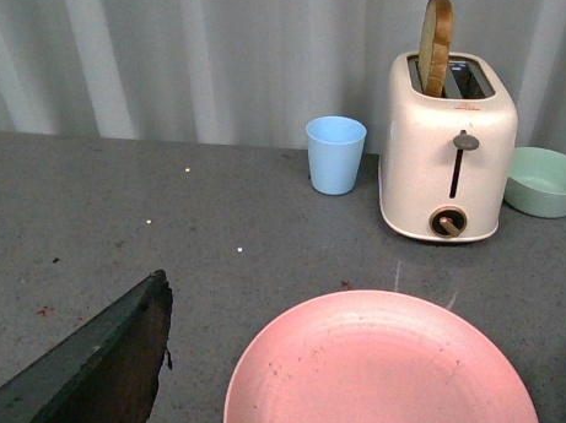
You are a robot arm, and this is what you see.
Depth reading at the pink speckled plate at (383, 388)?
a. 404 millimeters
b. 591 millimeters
a.

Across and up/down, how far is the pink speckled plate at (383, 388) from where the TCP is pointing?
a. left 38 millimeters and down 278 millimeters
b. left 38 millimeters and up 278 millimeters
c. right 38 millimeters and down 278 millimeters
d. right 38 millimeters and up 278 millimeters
c.

